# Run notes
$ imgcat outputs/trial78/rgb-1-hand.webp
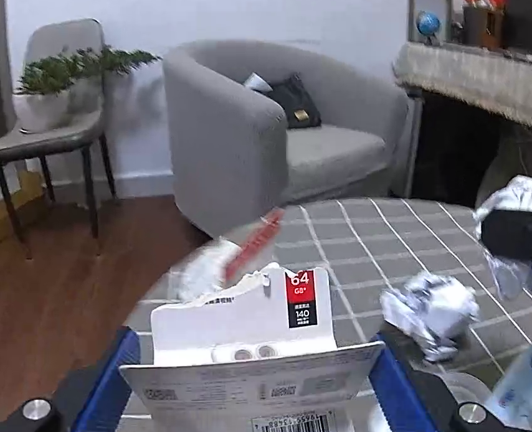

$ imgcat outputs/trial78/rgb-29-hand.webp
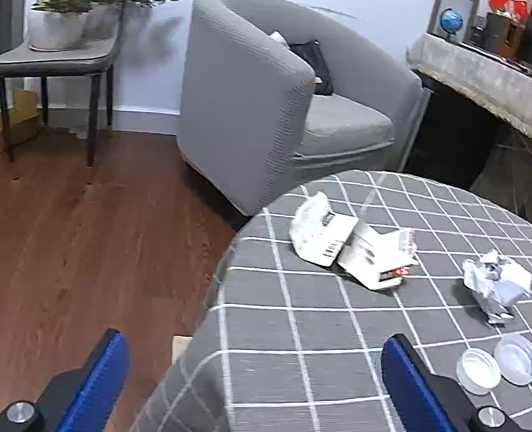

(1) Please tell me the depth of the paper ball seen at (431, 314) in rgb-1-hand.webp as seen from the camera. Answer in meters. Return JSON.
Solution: {"value_m": 0.207}
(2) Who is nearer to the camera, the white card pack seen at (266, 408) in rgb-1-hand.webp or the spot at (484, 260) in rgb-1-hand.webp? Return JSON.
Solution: {"value": "white card pack seen at (266, 408) in rgb-1-hand.webp"}
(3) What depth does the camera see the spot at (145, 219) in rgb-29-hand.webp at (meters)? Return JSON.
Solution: {"value_m": 1.127}
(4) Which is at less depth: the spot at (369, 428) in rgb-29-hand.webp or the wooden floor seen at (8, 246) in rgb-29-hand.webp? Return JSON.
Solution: {"value": "spot at (369, 428) in rgb-29-hand.webp"}
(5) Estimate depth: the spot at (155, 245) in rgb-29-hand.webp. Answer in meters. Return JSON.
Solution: {"value_m": 1.040}
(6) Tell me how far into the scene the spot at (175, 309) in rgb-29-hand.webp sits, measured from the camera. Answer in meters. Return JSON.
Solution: {"value_m": 0.865}
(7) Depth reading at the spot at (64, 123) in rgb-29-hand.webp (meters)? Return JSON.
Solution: {"value_m": 1.531}
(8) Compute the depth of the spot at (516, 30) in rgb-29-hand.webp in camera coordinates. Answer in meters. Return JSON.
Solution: {"value_m": 1.372}
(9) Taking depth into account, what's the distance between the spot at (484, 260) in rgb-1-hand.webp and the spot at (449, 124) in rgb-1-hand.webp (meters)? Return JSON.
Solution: {"value_m": 1.361}
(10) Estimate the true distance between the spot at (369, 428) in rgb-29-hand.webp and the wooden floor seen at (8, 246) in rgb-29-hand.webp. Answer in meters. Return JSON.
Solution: {"value_m": 1.065}
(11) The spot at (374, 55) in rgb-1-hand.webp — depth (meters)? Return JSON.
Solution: {"value_m": 1.573}
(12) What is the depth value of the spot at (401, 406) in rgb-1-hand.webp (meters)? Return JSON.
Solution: {"value_m": 0.085}
